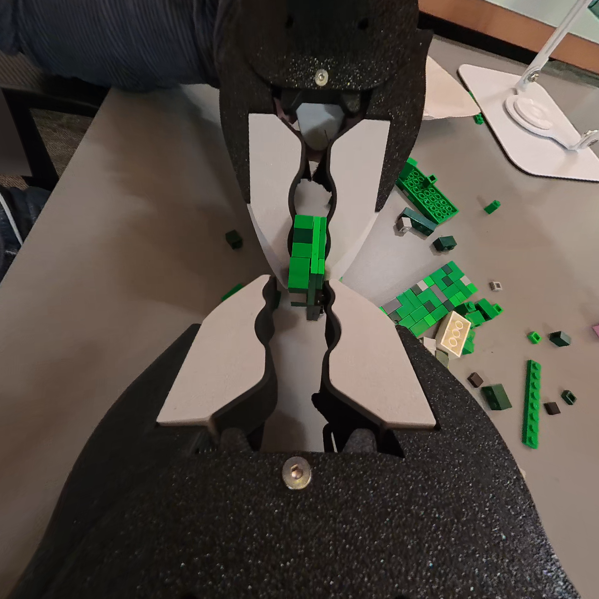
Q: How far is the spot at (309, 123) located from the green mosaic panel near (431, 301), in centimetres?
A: 15 centimetres.
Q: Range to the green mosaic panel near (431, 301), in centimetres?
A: 20 centimetres.
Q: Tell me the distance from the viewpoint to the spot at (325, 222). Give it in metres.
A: 0.13 metres.
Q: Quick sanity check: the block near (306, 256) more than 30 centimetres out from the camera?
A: No.
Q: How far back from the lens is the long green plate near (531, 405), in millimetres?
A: 181 millimetres.
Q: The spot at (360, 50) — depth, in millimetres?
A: 104 millimetres.
